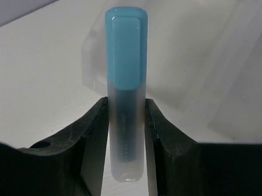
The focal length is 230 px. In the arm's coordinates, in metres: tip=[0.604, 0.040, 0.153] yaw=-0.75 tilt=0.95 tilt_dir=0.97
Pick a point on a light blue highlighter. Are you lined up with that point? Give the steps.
Light blue highlighter: at (127, 87)
Where the gripper would land if lowered straight down: (126, 104)
Gap right in the image ≈ 0.006 m
Gap up in the image ≈ 0.011 m
Image right, in the arm's axes = (cos(yaw), sin(yaw)) = (cos(-0.75), sin(-0.75)) = (0.732, -0.682)
Image up, in the arm's axes = (-sin(yaw), cos(yaw)) = (0.682, 0.732)
Move = gap right × image right + gap up × image up = 0.006 × (0.732, -0.682) + 0.011 × (0.682, 0.732) = (0.012, 0.004) m
New position = tip + move = (0.604, 0.040) + (0.012, 0.004) = (0.616, 0.044) m
Length of the move = √(0.012² + 0.004²) = 0.013 m
Lined up (within 0.02 m)? 0.013 < 0.02, so yes
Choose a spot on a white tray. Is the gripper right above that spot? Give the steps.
White tray: at (200, 24)
Where the gripper would land if lowered straight down: (126, 104)
Gap right in the image ≈ 0.056 m
Gap up in the image ≈ 0.085 m
Image right, in the arm's axes = (cos(yaw), sin(yaw)) = (cos(-0.75), sin(-0.75)) = (0.732, -0.682)
Image up, in the arm's axes = (-sin(yaw), cos(yaw)) = (0.682, 0.732)
Move = gap right × image right + gap up × image up = 0.056 × (0.732, -0.682) + 0.085 × (0.682, 0.732) = (0.099, 0.024) m
New position = tip + move = (0.604, 0.040) + (0.099, 0.024) = (0.703, 0.064) m
Length of the move = √(0.099² + 0.024²) = 0.102 m
Lined up (within 0.02 m)? 0.102 ≥ 0.02, so no
